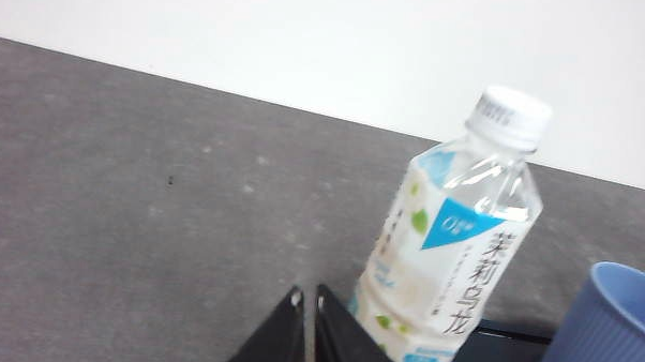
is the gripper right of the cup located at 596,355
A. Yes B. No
B

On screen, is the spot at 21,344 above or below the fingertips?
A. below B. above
A

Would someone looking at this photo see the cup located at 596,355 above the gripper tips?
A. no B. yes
A

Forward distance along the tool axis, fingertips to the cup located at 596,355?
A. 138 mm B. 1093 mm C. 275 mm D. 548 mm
A

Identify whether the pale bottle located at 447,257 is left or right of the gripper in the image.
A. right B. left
A

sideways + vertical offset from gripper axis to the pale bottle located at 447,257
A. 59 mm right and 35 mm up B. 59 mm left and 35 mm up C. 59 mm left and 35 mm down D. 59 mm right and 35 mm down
D

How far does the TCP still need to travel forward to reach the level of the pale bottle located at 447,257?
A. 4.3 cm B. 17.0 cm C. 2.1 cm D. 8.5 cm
D

